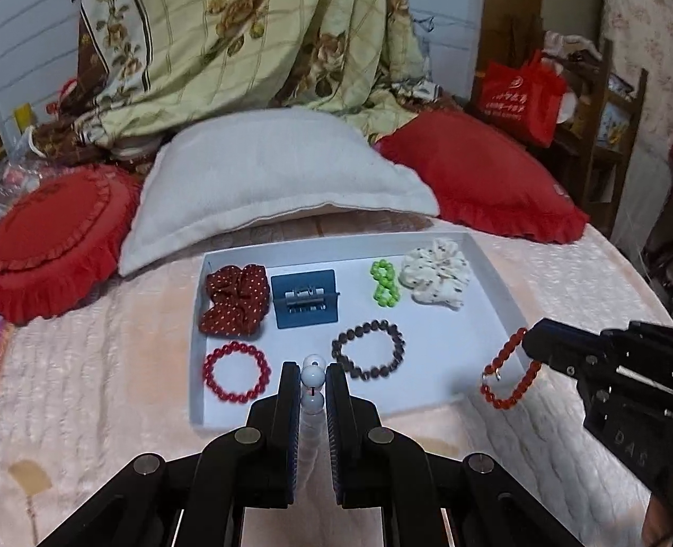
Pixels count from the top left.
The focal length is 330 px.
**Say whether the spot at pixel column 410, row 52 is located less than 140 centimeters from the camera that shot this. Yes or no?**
yes

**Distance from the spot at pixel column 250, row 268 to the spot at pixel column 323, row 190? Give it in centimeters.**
I get 13.0 centimeters.

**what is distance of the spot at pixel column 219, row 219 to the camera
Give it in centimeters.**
The depth is 37.4 centimeters.

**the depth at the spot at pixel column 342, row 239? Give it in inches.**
Estimated at 15.2 inches.

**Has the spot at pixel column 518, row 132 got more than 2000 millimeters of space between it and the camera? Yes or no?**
no

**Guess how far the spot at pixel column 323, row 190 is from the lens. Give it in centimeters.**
Depth: 38.8 centimeters.

